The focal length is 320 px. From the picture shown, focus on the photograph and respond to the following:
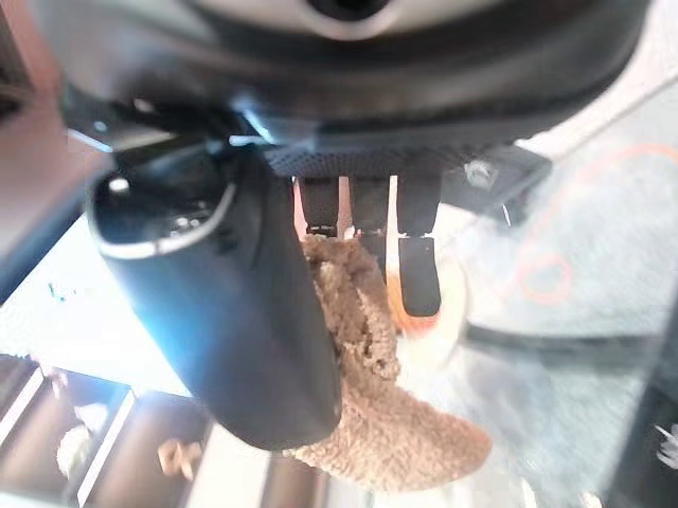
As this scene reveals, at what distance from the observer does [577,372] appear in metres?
0.29

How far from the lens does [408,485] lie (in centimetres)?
11.7

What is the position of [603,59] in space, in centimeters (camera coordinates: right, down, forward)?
(3.7, -2.9, 4.4)

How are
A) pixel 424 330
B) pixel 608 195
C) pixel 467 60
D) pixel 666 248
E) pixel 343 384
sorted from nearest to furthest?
pixel 467 60
pixel 343 384
pixel 666 248
pixel 608 195
pixel 424 330

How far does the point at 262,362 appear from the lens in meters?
0.07

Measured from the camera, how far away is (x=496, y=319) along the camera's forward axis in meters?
0.42

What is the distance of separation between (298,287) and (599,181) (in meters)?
0.38

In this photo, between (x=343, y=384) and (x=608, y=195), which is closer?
(x=343, y=384)

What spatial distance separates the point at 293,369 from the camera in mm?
78

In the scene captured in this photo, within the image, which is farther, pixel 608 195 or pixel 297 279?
pixel 608 195

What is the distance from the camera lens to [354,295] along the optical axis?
0.11 metres

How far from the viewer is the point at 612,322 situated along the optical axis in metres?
0.27

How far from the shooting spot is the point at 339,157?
0.06 metres

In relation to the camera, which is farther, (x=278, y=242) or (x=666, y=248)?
(x=666, y=248)

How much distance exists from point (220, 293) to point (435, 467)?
0.342ft

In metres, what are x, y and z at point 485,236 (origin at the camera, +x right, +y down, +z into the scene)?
(0.224, -0.043, 0.487)

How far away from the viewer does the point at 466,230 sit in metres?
0.54

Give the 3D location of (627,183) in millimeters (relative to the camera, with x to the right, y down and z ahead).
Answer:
(261, -73, 287)

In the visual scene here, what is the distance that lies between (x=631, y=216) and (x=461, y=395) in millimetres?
300

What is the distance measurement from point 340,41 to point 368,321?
8.7 cm

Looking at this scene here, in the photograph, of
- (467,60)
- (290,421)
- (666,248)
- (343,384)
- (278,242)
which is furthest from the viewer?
(666,248)

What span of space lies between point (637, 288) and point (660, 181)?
0.09 metres

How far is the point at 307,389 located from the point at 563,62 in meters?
0.08
